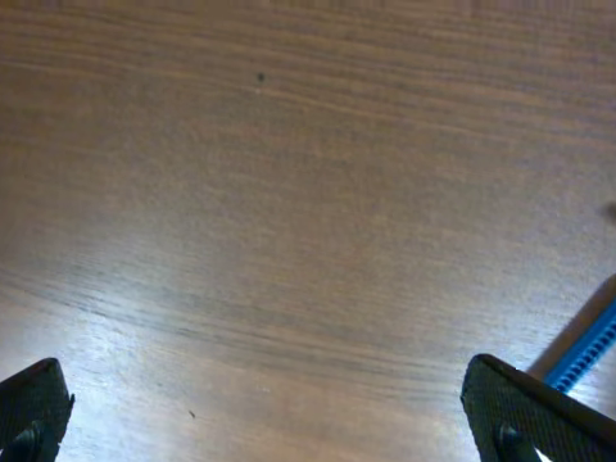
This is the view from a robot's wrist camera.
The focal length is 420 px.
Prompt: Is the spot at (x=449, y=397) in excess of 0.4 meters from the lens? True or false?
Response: False.

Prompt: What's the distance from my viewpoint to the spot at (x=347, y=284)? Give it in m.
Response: Close to 0.255 meters.

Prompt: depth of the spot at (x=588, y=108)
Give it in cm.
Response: That's 21.0 centimeters.

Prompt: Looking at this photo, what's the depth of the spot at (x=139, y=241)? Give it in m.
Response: The camera is 0.267 meters from the spot at (x=139, y=241).

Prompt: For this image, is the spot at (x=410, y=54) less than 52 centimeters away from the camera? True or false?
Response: True.

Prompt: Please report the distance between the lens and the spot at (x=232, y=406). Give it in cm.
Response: About 29.6 centimeters from the camera.

